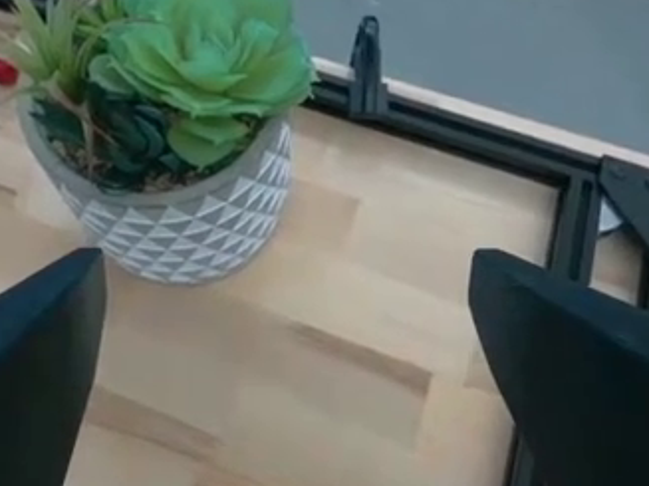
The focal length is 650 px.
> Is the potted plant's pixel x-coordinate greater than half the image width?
No.
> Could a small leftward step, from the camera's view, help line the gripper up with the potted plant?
Yes.
